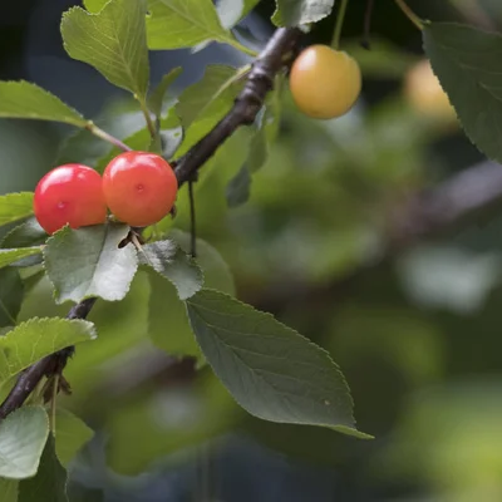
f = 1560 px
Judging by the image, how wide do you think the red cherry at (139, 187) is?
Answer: approx. 0.7 inches
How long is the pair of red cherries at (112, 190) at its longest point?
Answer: approx. 1.4 inches
